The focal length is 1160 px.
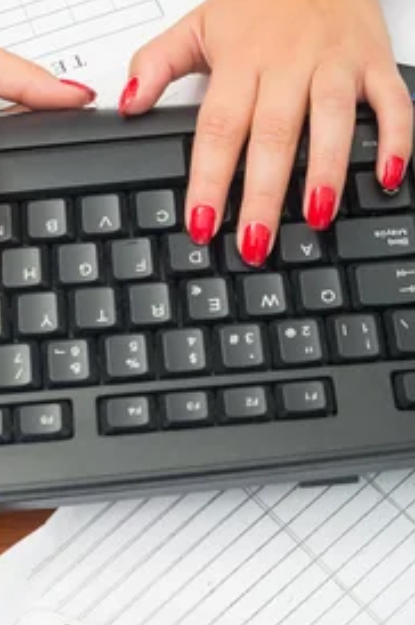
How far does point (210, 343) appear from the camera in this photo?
464 millimetres

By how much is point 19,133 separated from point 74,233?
53 mm

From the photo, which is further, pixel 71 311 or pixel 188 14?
pixel 188 14

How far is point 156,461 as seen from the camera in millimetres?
446

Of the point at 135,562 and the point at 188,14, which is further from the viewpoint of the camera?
the point at 188,14

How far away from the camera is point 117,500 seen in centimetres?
47

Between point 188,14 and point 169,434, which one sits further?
point 188,14

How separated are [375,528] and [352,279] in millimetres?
103

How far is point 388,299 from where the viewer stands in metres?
0.47

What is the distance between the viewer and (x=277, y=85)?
0.52m

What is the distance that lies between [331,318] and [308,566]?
0.33 ft

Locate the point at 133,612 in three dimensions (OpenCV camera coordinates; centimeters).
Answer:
(-3, 12, 46)

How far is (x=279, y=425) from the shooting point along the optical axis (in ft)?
1.49

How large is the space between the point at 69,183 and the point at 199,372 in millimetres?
99

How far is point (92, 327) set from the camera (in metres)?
0.46

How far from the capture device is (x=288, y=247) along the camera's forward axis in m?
0.48

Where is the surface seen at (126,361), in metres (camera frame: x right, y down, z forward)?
(-0.03, 0.02, 0.46)

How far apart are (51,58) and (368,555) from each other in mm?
275

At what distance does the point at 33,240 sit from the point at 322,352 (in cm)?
13

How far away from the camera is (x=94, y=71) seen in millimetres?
556

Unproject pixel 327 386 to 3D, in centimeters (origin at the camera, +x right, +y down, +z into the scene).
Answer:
(5, 3, 46)
